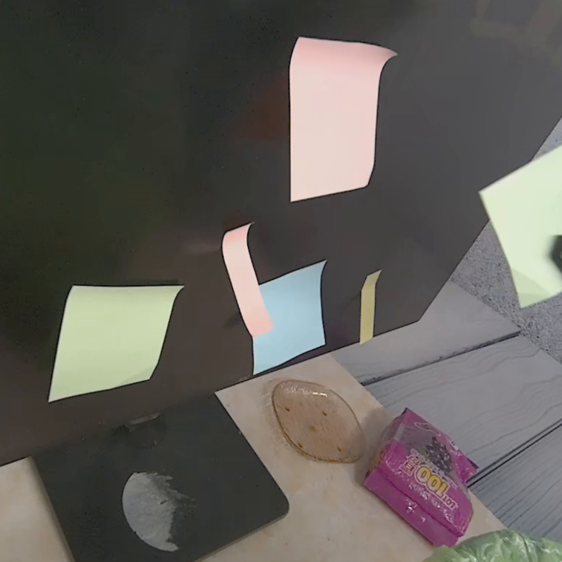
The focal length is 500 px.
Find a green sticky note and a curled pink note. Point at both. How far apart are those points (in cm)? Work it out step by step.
Green sticky note: pixel (117, 320), depth ≈ 30.8 cm
Curled pink note: pixel (235, 239), depth ≈ 32.0 cm
Offset in the image plane ≈ 8.8 cm
Depth offset = 32.0 − 30.8 = 1.2 cm
Distance = √(offset in the image plane² + depth offset²) = √(8.8² + 1.2²) = 8.9 cm
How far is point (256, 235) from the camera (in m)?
0.328
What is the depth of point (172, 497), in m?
0.524
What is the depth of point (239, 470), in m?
0.583
